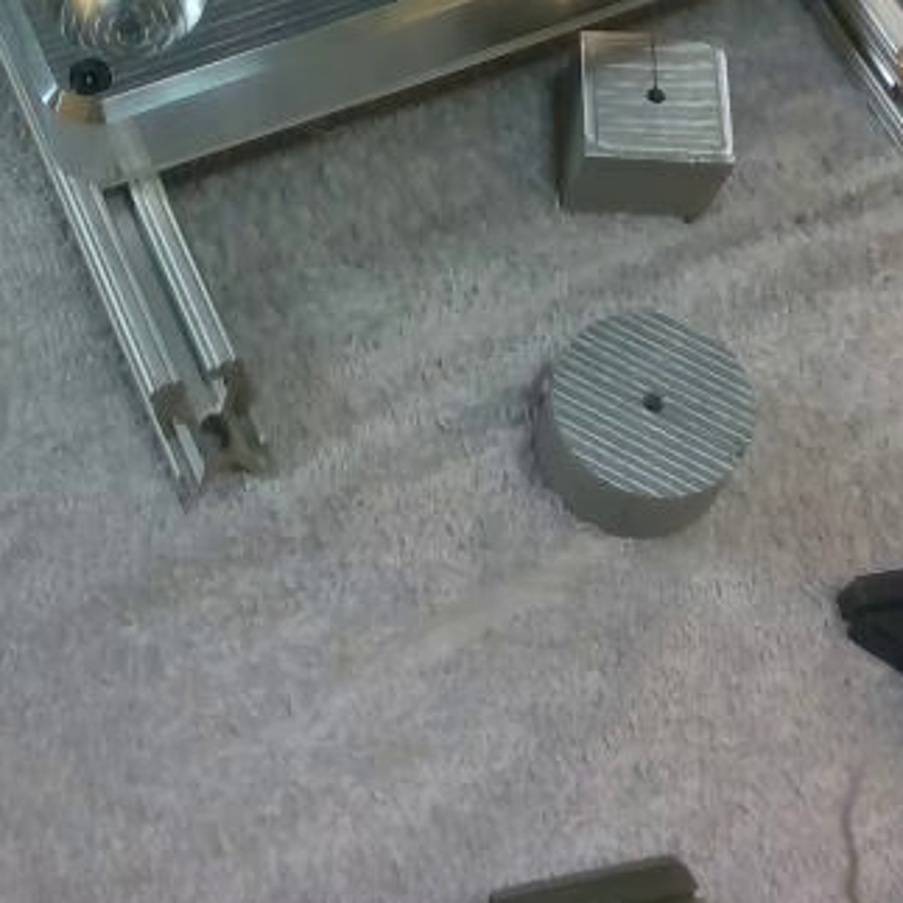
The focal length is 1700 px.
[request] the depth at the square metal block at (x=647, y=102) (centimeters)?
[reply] 44.6 cm
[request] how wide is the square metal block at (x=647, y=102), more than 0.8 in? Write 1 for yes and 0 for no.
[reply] 1
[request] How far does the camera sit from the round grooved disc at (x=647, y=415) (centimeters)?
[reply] 40.8 cm
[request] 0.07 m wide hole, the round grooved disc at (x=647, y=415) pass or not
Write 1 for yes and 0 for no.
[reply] 1
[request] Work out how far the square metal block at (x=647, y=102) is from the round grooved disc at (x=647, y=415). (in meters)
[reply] 0.089 m
